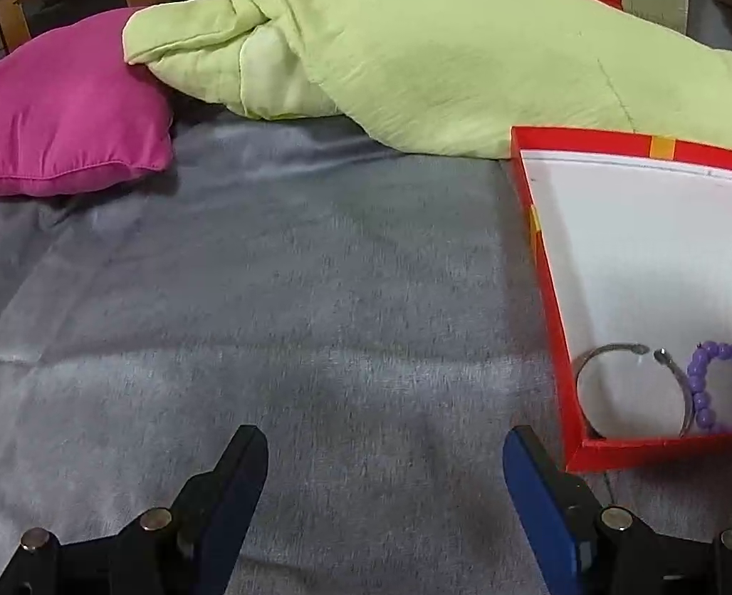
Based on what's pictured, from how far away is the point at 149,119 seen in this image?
0.361 metres

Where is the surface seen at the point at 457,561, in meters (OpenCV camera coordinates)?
(0.034, 0.100, 0.142)

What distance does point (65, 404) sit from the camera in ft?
0.736

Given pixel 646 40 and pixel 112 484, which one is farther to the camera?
pixel 646 40

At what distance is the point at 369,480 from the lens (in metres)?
0.173

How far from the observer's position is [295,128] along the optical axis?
0.396 meters

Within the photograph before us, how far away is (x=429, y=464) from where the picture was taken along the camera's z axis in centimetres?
17.5

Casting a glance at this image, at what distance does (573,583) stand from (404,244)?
0.237 metres

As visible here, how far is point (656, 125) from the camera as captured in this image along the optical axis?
301mm

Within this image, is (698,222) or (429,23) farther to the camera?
(429,23)

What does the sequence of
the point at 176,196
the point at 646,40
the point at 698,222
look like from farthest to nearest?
the point at 176,196 → the point at 646,40 → the point at 698,222

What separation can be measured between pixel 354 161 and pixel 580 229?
206 millimetres

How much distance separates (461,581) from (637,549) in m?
0.098

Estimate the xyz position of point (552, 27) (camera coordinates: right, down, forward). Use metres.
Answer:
(0.151, -0.226, 0.287)

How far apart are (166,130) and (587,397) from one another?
41.5 cm

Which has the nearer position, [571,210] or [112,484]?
[112,484]

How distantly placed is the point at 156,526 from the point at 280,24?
1.201 ft

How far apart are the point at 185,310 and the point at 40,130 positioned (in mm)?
286

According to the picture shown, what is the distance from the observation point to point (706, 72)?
0.278 meters

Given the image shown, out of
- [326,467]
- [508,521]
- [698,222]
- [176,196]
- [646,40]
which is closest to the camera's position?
[508,521]

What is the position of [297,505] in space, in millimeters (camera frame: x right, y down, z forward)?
(-30, 87, 168)

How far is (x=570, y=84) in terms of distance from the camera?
0.304m

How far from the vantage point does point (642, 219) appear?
0.848 feet
